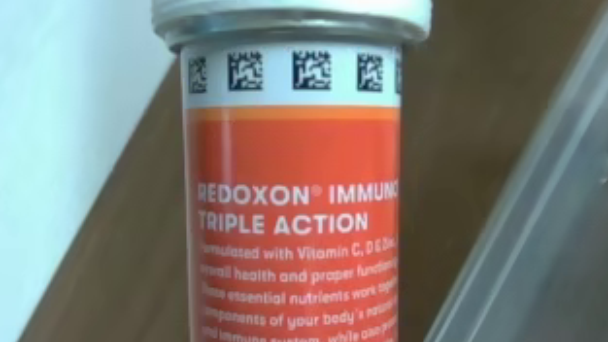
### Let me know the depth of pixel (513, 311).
32.9 centimetres

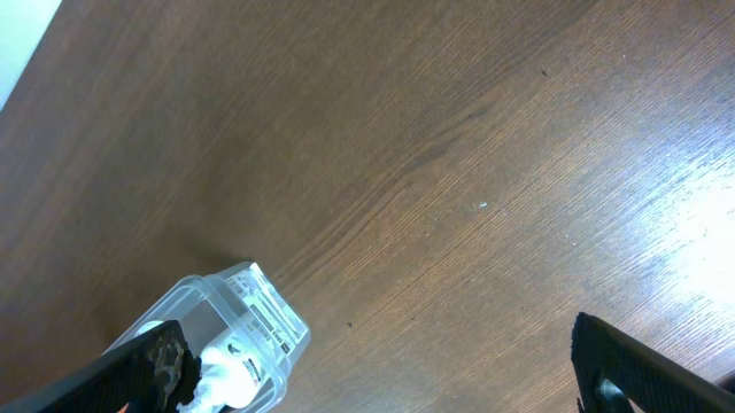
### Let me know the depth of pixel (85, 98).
43.1 centimetres

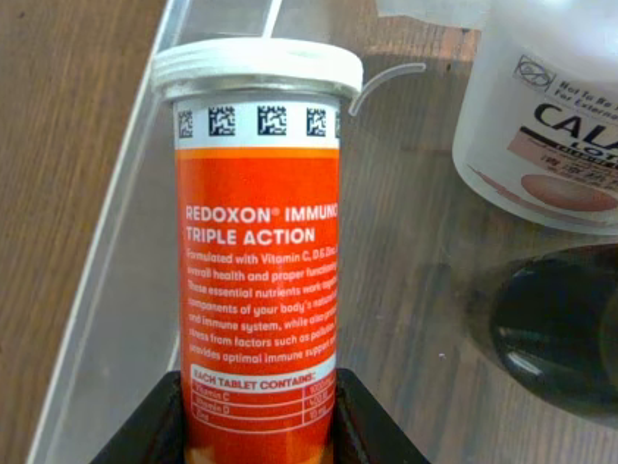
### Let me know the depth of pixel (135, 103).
20.8 centimetres

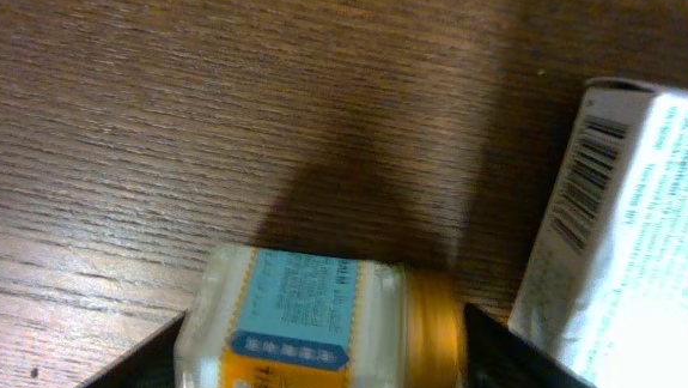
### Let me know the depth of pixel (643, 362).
7.8 centimetres

